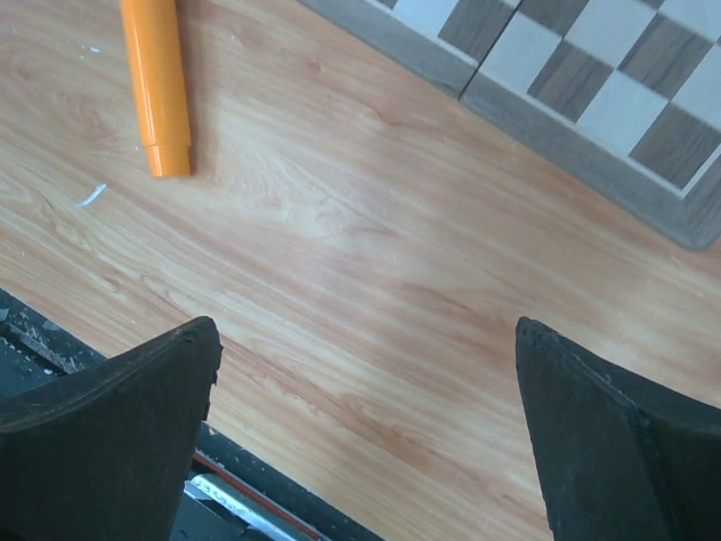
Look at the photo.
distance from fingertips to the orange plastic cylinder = 24 cm
